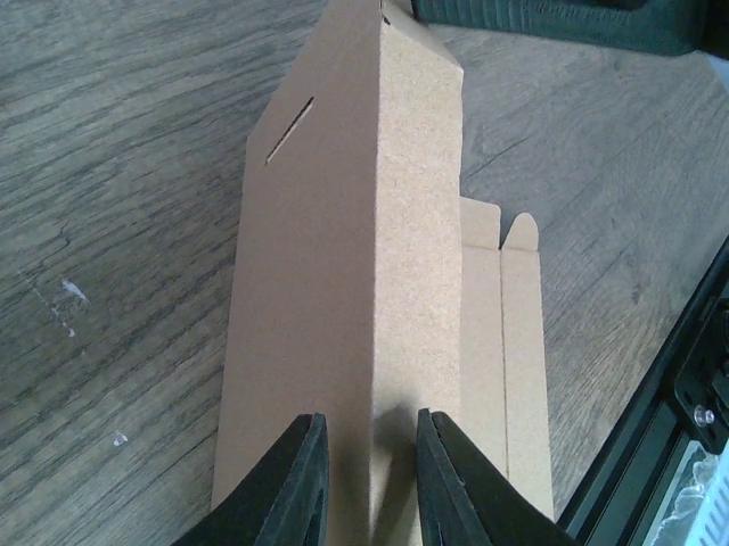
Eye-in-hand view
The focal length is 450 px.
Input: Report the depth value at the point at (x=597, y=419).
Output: 11.7in.
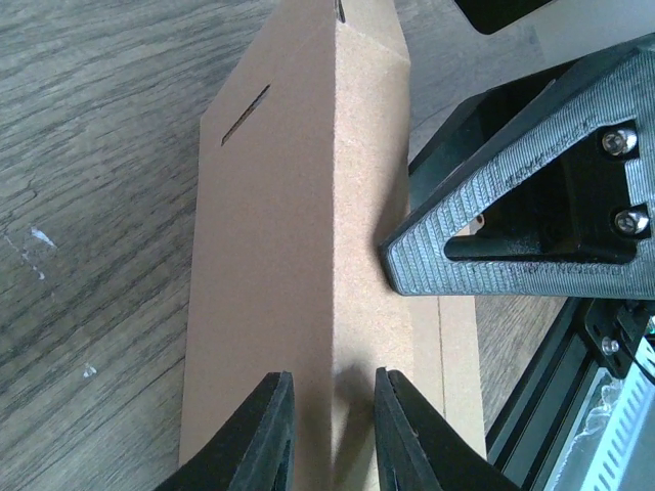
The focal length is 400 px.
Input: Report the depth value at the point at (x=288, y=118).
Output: 5.0in.
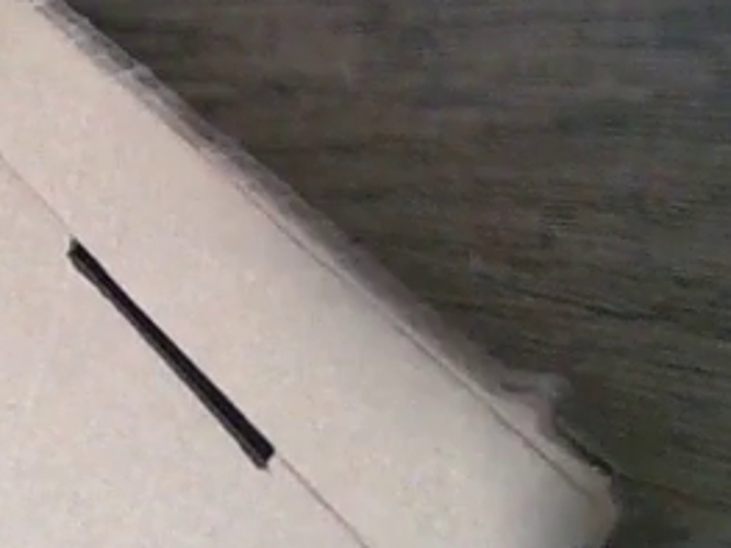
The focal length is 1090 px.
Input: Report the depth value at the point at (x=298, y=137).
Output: 5.7in.
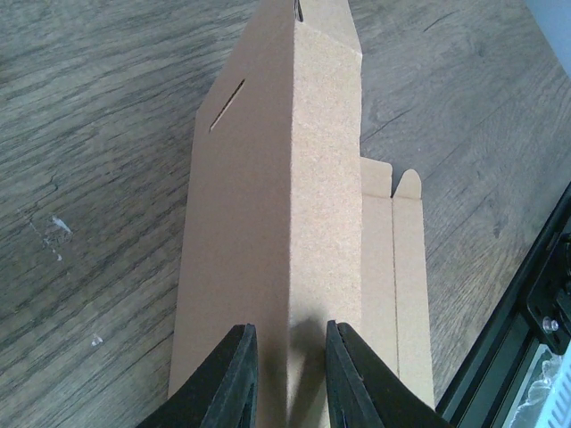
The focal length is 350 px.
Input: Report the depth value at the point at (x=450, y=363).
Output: 11.1in.
